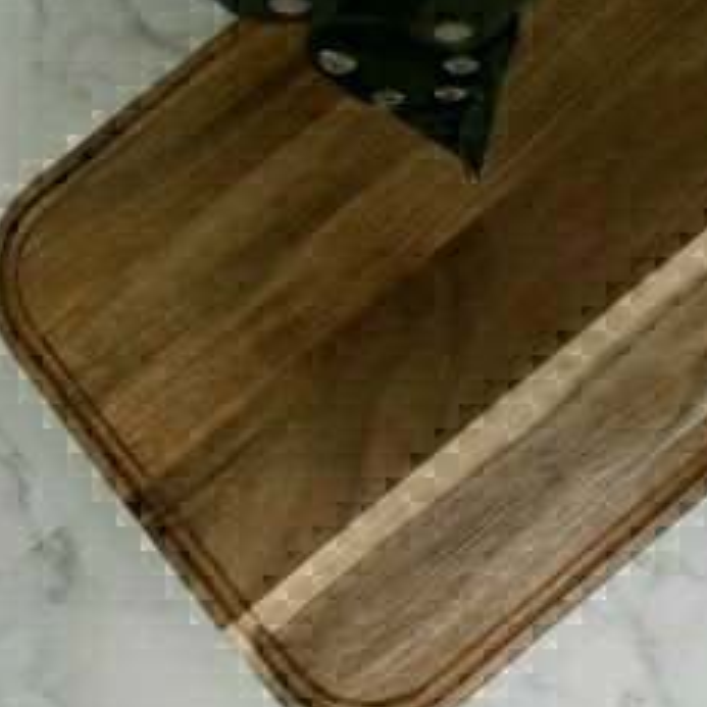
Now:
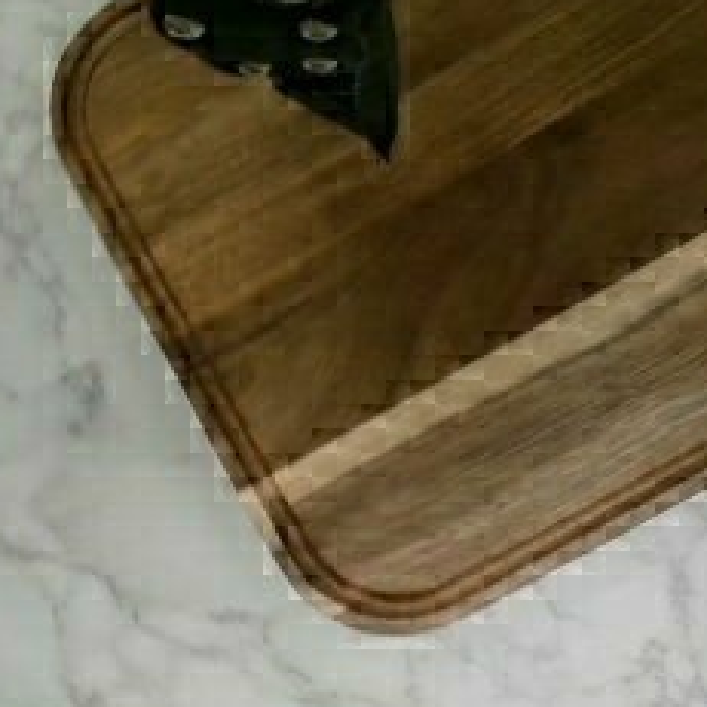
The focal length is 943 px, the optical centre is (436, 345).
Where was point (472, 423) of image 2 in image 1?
[429, 523]
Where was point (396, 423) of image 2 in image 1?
[360, 535]
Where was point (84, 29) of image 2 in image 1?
[5, 215]
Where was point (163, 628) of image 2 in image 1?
out of view
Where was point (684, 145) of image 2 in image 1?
[573, 238]
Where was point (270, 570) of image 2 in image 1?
[263, 695]
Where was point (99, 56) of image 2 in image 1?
[27, 232]
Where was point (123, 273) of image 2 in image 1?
[78, 439]
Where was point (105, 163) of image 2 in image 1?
[45, 338]
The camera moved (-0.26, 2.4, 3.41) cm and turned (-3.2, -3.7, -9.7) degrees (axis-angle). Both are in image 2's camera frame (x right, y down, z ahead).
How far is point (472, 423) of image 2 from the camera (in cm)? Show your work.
Match in image 1: (429, 523)
Lens distortion: small
With the camera's turn undone = (429, 523) rotated by (3.2, 3.7, 9.7) degrees = (464, 471)
Parallax in y = 471 - 423 = 48 px
Pixels from centre = 471 - 345 = 126 px
Depth = (focal length * move down - pixels from centre * move ahead) / parallax = (943 * 2.4 - 126 * 3.41) / 48 = (2263.2 - 429.66) / 48 = 1833.54 / 48 = 38.2 cm
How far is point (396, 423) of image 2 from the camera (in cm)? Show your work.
Match in image 1: (360, 535)
Lens distortion: small
With the camera's turn undone = (360, 535) rotated by (3.2, 3.7, 9.7) degrees = (395, 470)
Parallax in y = 470 - 423 = 47 px
Pixels from centre = 470 - 345 = 125 px
Depth = (focal length * move down - pixels from centre * move ahead) / parallax = (943 * 2.4 - 125 * 3.41) / 47 = (2263.2 - 426.25) / 47 = 1836.95 / 47 = 39.1 cm
